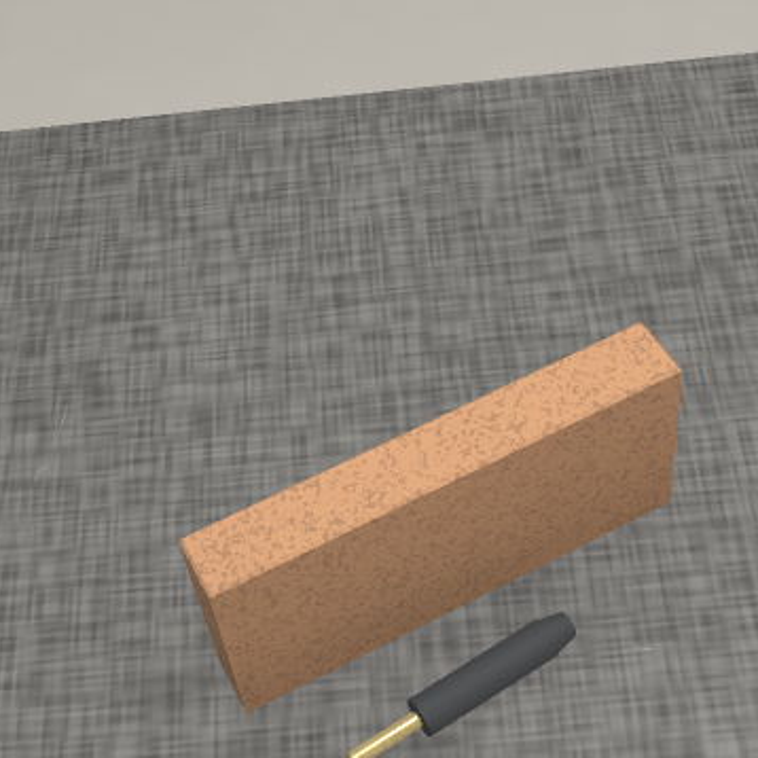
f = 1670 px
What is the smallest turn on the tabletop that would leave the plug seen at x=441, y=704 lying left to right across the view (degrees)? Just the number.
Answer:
33
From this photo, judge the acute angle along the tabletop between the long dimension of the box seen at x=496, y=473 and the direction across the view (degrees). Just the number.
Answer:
27
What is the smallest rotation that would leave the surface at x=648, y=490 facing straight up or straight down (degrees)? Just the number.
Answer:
90
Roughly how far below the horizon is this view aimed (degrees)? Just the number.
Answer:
52
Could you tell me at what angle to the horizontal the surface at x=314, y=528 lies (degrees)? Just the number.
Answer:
1
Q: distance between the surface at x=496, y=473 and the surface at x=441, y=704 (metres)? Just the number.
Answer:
0.05
